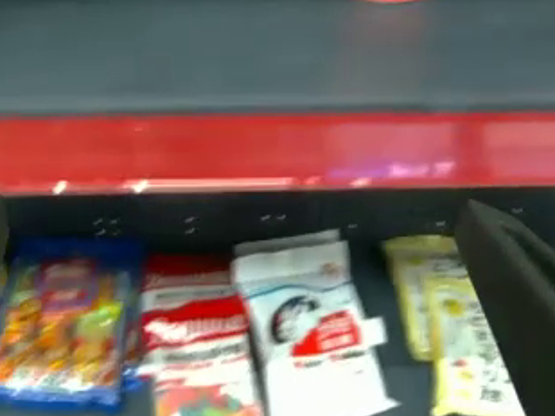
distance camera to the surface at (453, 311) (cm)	72.9
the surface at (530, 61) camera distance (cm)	37.4
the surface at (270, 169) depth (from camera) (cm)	32.2
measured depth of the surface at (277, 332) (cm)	65.9
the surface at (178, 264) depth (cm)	75.8
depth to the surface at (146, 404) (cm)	61.2
